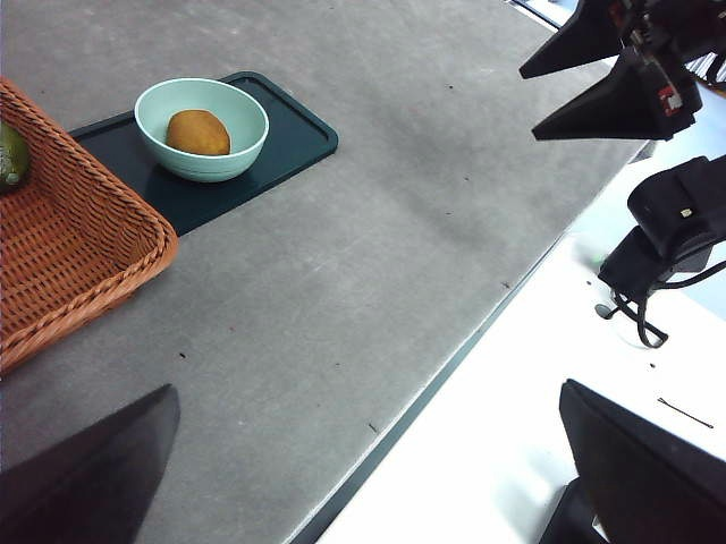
Question: So how far away from us is pixel (x=161, y=70) in this picture?
A: 24.0in
B: 43.7in
C: 79.6in
Answer: A: 24.0in

Question: Need to know the nearer one: pixel (x=486, y=221) or pixel (x=109, y=156).
A: pixel (x=486, y=221)
B: pixel (x=109, y=156)
Answer: B: pixel (x=109, y=156)

Question: Determine whether pixel (x=589, y=519) is positioned farther from the camera than pixel (x=273, y=78).
A: Yes
B: No
Answer: B: No

Question: Pixel (x=247, y=457) nearer to the lens than pixel (x=364, y=360)?
A: No
B: Yes
Answer: B: Yes

